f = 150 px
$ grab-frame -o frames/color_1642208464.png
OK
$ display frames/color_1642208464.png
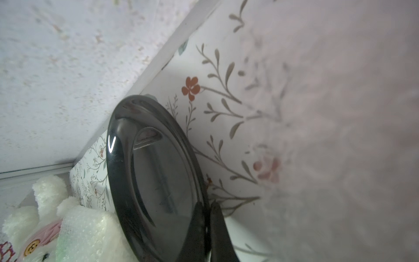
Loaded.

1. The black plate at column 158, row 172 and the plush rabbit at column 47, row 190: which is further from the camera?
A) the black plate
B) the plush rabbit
B
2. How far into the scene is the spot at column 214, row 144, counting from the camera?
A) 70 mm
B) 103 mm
B
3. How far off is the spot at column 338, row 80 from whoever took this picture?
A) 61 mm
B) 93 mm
A
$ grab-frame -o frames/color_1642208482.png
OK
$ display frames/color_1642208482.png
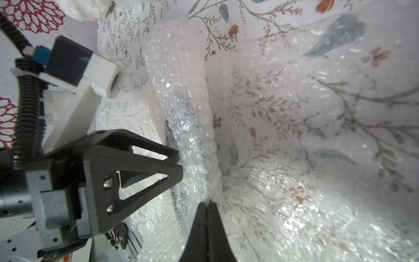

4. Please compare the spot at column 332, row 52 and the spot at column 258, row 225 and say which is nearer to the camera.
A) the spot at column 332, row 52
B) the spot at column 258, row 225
A
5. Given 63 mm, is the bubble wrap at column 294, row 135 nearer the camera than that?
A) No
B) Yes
A
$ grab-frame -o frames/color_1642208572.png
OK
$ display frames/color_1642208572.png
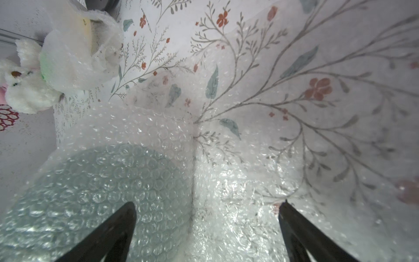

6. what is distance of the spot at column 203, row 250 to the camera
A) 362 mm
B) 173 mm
B
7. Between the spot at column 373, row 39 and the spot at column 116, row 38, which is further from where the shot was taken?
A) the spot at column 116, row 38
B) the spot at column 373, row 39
A
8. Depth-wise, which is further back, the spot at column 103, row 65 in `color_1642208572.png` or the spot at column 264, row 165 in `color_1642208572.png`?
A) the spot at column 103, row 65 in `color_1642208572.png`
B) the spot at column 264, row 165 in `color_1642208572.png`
A
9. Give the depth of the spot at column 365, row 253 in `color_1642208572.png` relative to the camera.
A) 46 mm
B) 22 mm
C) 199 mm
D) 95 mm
D
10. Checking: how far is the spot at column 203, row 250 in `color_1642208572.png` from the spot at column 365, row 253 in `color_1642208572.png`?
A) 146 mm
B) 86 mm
A
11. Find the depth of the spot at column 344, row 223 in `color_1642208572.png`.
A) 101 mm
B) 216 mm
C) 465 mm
A
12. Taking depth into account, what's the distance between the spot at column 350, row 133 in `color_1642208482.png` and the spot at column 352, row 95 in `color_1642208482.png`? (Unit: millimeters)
24 mm
